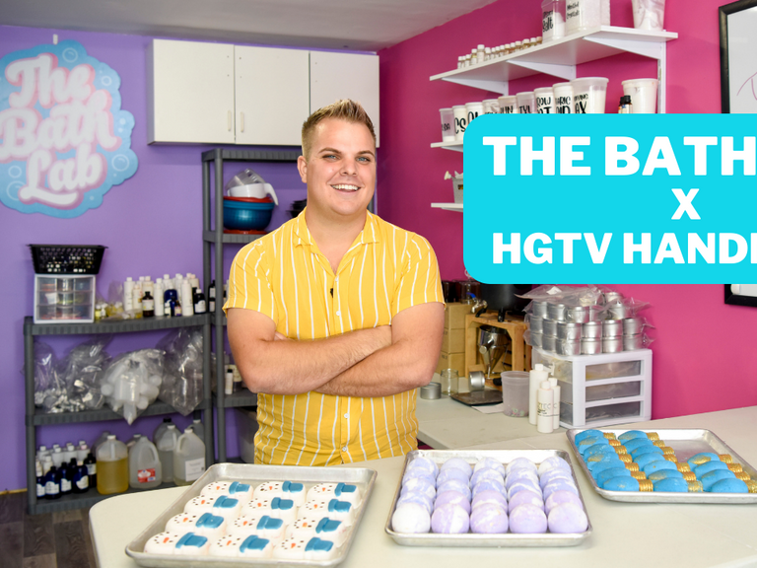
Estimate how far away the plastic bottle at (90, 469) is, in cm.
374.0
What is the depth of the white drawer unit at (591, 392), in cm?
245.1
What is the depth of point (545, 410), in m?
2.312
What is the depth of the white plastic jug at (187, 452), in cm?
381.8
